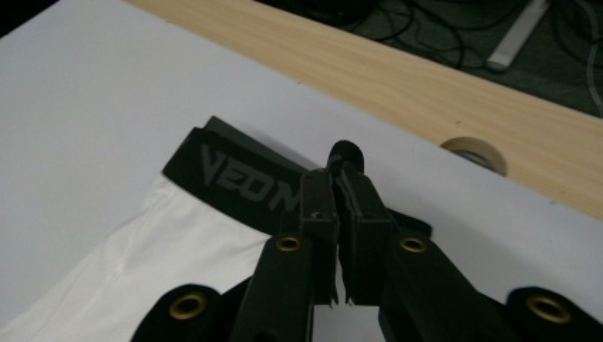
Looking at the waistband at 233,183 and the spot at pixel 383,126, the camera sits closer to the waistband at 233,183.
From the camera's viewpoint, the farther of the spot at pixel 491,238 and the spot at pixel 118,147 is the spot at pixel 118,147.
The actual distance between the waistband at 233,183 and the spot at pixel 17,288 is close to 0.17 meters.
